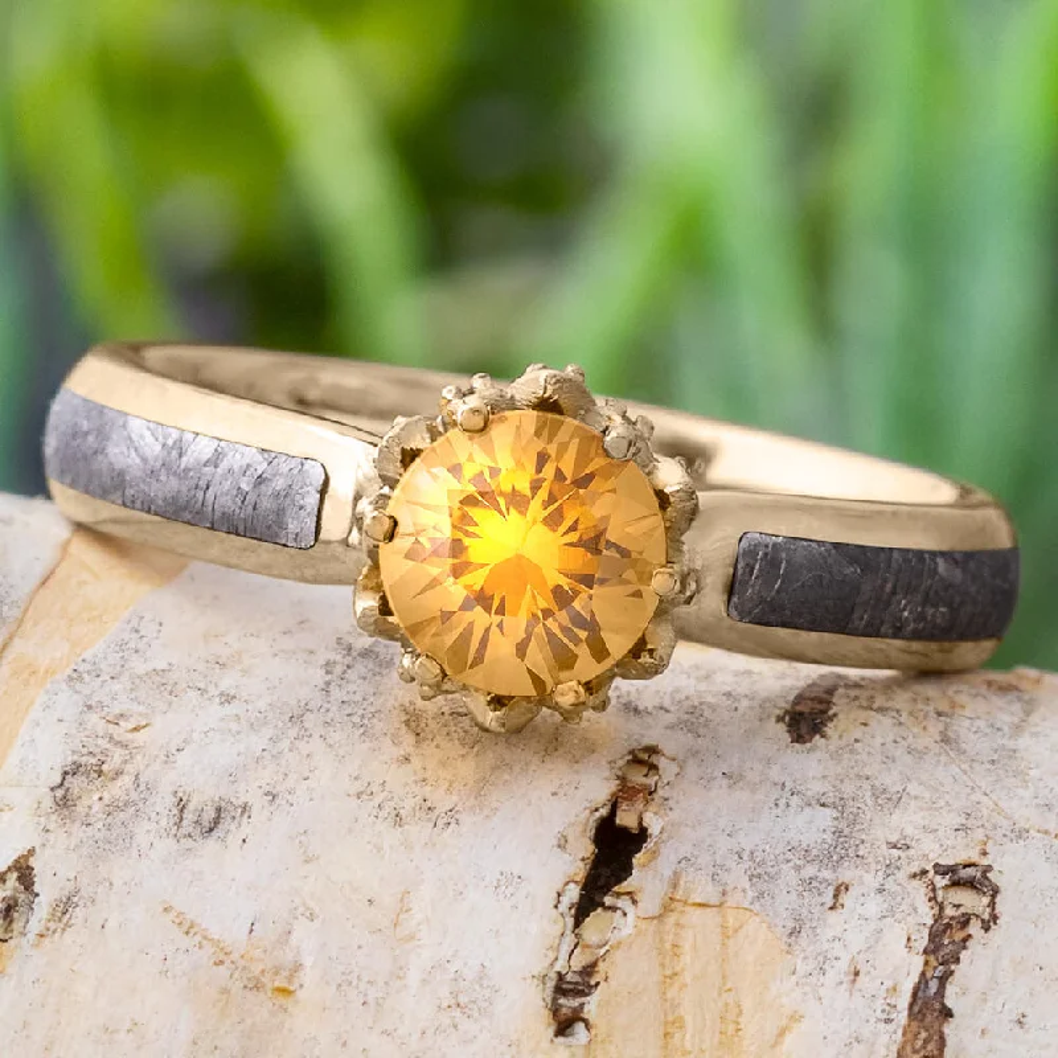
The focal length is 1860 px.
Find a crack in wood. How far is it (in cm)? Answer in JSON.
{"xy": [602, 897], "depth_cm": 3.5}
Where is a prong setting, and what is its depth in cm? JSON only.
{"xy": [472, 422], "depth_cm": 3.7}
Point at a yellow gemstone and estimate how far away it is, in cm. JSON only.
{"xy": [523, 554], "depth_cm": 3.7}
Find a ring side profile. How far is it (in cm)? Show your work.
Location: (528, 523)
Edges: (45, 437), (1011, 602)
Span in pixels = sqrt((1011 - 45)^2 + (602 - 437)^2) = 980 px
Real span: about 2.1 cm
Distance from the camera = focal length * real span / span in pixels = 1860 * 2.1 / 980 = 4.0 cm
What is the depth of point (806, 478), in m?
0.050
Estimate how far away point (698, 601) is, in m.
0.039
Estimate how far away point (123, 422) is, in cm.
4.3
